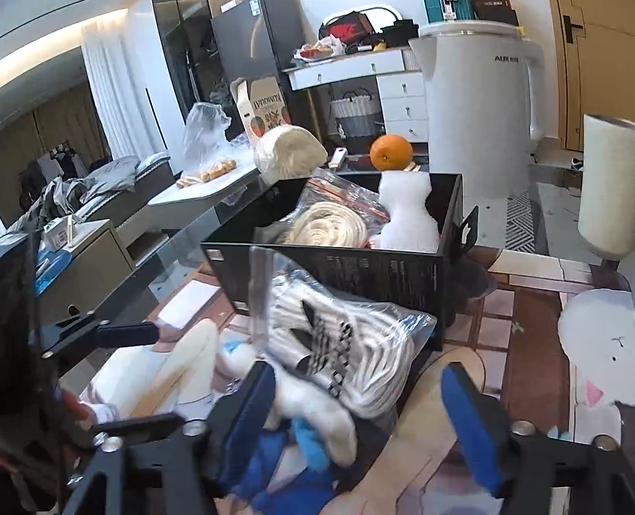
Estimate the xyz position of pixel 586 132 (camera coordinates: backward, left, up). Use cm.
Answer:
(-17.3, -22.3, 11.9)

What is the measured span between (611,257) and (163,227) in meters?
1.504

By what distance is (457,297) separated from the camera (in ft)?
0.689

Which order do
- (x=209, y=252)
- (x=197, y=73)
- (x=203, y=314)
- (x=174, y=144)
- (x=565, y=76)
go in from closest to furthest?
1. (x=209, y=252)
2. (x=203, y=314)
3. (x=565, y=76)
4. (x=197, y=73)
5. (x=174, y=144)

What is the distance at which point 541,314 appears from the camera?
6.76 inches

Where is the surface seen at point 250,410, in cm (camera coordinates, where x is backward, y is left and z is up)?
(-8.6, 2.2, -4.7)

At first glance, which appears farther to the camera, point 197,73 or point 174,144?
point 174,144

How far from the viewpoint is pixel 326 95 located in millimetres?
2318

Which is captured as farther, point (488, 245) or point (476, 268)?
point (488, 245)

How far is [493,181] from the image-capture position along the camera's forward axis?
32.3 cm

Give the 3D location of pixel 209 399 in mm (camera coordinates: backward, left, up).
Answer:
(-191, 79, -97)

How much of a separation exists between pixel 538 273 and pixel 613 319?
0.252ft

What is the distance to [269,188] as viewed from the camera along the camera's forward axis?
290 millimetres

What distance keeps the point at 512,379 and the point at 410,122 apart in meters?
1.953

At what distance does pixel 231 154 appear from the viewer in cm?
125.5

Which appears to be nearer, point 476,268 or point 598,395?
point 598,395

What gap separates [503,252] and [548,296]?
6.6cm

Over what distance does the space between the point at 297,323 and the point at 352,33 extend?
91.17 inches

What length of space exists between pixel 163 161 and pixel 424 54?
6.317 feet

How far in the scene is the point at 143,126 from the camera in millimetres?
2977

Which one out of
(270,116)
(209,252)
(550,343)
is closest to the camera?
(550,343)

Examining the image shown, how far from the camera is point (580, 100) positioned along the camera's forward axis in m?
1.356

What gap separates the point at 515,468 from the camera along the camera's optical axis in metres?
0.051
